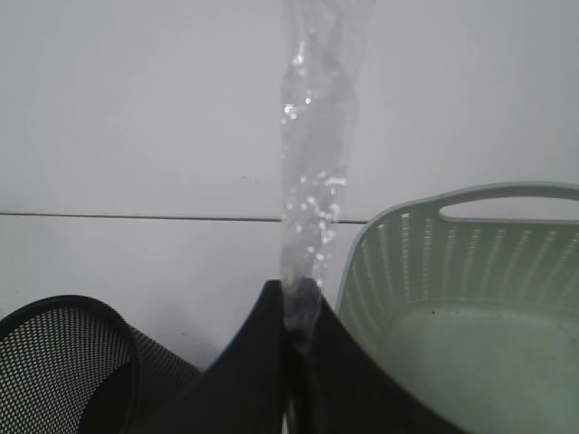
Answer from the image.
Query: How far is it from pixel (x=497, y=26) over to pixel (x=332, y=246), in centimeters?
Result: 23.3cm
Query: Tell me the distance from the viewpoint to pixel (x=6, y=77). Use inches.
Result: 18.2in
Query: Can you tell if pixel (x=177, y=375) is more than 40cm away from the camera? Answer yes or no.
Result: no
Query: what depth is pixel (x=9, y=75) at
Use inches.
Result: 18.3in
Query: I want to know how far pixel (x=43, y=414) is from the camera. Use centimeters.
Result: 22.3cm
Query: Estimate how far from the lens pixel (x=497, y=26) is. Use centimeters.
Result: 36.3cm
